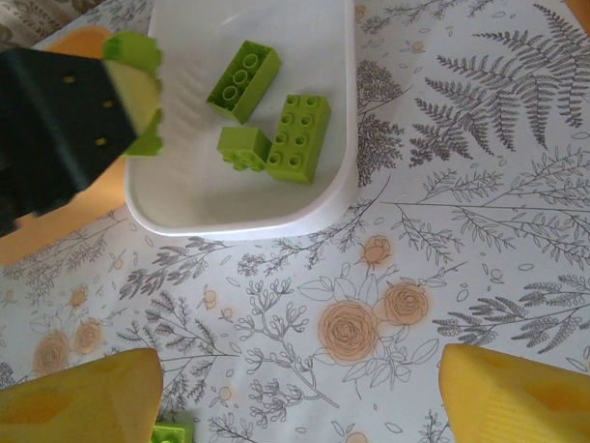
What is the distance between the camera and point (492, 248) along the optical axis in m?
0.23

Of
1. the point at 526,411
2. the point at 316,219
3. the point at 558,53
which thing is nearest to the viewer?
the point at 526,411

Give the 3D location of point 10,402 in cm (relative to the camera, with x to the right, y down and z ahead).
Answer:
(-5.1, 3.2, 6.6)

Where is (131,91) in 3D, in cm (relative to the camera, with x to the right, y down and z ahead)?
(-7.7, -6.1, 17.6)

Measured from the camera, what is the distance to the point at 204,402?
26.4cm

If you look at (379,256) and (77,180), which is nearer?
(77,180)

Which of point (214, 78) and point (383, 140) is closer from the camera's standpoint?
point (383, 140)

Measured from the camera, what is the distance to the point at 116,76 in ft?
0.56

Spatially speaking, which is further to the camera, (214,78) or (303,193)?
(214,78)

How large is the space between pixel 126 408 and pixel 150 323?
240 mm

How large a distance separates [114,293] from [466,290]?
0.27 meters

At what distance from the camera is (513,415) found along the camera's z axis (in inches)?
2.51

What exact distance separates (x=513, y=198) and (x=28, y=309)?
16.25 inches

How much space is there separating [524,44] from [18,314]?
0.48 m

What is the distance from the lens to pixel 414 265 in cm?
24.3

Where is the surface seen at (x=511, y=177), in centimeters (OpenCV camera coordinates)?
(13.8, -2.8, 23.8)

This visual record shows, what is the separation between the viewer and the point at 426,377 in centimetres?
22.2

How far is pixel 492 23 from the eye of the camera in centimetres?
27.2

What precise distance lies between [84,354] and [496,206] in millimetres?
334

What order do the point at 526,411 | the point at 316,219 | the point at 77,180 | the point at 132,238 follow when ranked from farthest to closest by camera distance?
1. the point at 132,238
2. the point at 316,219
3. the point at 77,180
4. the point at 526,411

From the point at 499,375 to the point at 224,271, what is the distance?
236mm

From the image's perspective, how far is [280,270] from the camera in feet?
0.90

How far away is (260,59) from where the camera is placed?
1.033 ft
